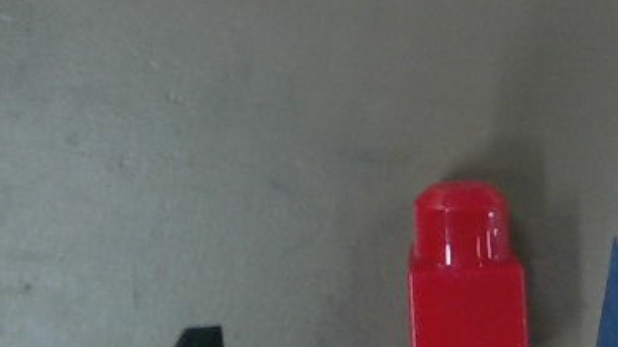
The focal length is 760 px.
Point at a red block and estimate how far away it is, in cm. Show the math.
Position in the image: (467, 318)
Endpoints: (410, 297), (524, 292)
Span in pixels = sqrt((524 - 410)**2 + (297 - 292)**2) = 114 px
Physical span ~ 3.1 cm
Depth = focal length * physical span / span in pixels = 760 * 3.1 / 114 = 20.7 cm
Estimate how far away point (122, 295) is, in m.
0.239
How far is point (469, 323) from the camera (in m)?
0.203
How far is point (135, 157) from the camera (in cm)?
23.7
